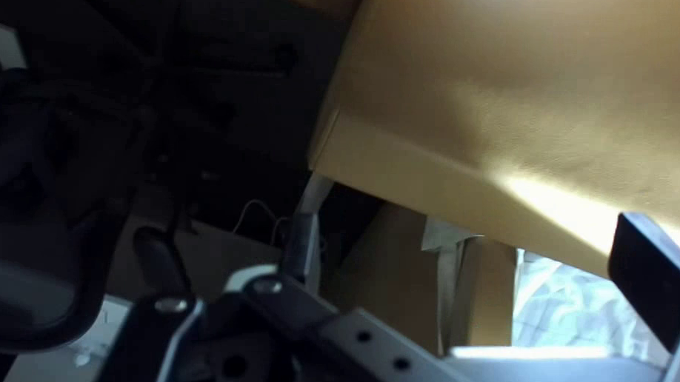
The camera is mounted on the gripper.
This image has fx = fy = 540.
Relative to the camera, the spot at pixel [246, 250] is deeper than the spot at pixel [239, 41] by 71.1 cm.
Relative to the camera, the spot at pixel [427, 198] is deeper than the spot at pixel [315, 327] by 41.1 cm.
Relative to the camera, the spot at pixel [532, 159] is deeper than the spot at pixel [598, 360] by 36.7 cm.
